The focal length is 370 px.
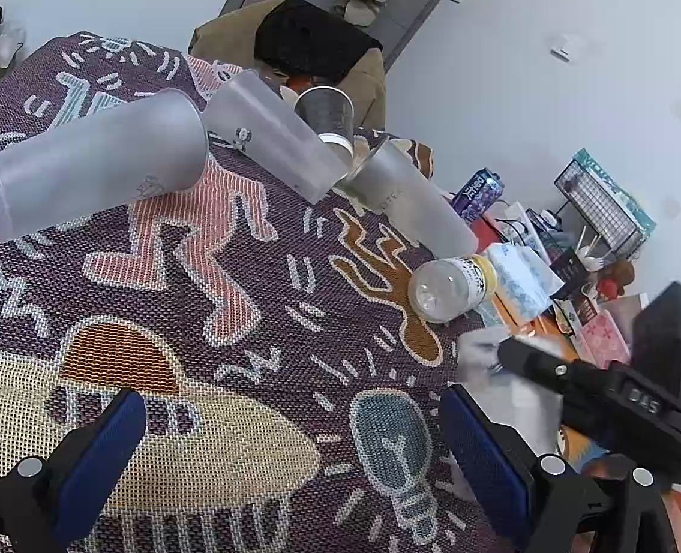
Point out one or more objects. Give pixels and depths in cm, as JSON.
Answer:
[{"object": "toppled plastic bottle", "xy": [449, 286], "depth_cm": 35.3}]

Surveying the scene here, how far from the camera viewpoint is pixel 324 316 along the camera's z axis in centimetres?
29.4

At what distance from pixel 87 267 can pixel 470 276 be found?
13.55 inches

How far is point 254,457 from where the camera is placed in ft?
0.618

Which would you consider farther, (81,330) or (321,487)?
(321,487)

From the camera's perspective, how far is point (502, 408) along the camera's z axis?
190 millimetres

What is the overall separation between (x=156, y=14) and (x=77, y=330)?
1.692 metres

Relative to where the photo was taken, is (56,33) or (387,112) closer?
(56,33)

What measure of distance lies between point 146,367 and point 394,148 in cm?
38.2

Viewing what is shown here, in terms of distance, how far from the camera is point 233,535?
149mm

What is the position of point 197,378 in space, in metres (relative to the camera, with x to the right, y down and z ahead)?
(-0.082, 0.059, 0.196)

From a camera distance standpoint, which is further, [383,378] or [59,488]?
[383,378]

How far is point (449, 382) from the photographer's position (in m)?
0.342

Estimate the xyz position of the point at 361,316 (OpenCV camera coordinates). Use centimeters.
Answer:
(1.9, 3.5, 32.1)

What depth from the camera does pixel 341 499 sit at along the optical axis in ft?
0.657

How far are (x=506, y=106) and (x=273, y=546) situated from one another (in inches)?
56.96

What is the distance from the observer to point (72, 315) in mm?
171

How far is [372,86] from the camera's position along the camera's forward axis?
89.4 centimetres
